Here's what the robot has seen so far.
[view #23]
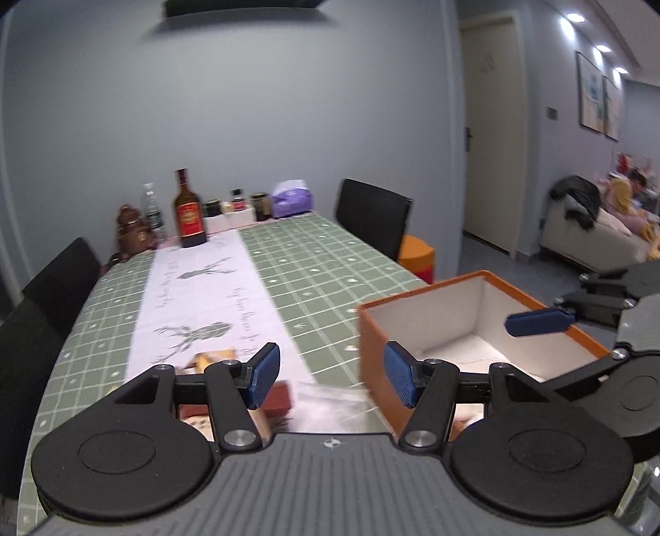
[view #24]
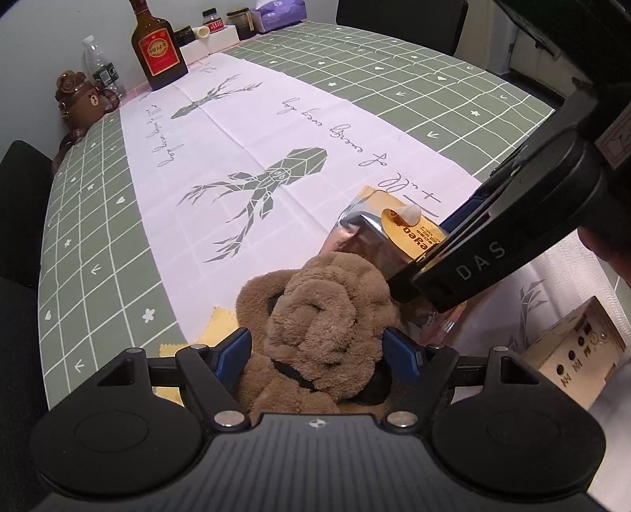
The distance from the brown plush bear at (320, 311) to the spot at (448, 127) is 0.292 m.
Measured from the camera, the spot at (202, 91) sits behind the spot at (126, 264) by 0.197 m.
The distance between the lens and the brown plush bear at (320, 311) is 0.149 m.
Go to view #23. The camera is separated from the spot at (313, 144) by 1.151 m.
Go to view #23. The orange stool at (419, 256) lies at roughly 1.164 m from the camera.
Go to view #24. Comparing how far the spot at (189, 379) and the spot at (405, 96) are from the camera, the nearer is the spot at (189, 379).
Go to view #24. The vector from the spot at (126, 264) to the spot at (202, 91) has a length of 0.378 m.
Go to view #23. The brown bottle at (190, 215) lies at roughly 0.899 m from the camera.
